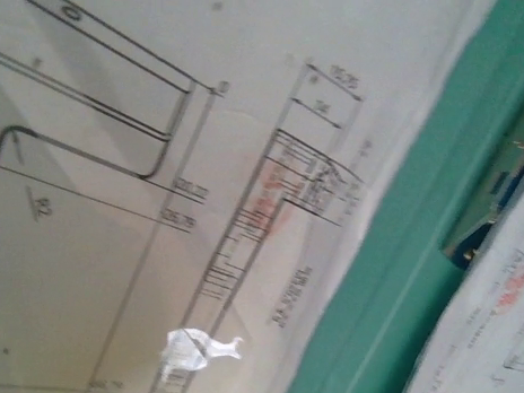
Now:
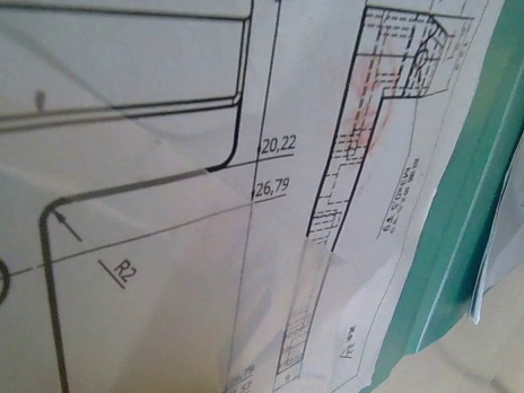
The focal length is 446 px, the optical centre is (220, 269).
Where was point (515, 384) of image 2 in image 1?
out of view
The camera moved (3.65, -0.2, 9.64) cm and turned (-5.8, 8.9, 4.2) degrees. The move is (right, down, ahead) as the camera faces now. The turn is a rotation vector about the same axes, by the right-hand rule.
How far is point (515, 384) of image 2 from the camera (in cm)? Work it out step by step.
Match in image 1: out of view, so can't triangulate
Depth by eye ≈ 51.7 cm
